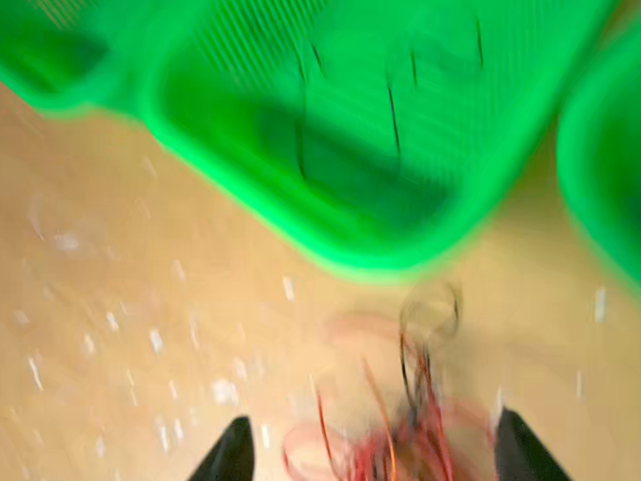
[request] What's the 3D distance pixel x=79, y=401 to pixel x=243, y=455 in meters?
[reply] 0.357 m
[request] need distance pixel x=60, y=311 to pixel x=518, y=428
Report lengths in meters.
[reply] 0.426 m
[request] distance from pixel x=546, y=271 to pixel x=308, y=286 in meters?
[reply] 0.163 m
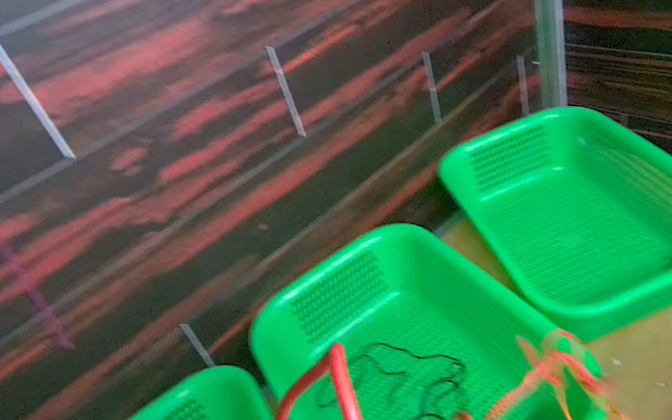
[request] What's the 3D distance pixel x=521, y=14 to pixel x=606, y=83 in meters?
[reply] 0.187 m
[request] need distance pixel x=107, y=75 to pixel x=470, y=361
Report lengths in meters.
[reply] 0.496 m
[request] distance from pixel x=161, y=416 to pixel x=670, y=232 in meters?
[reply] 0.674 m
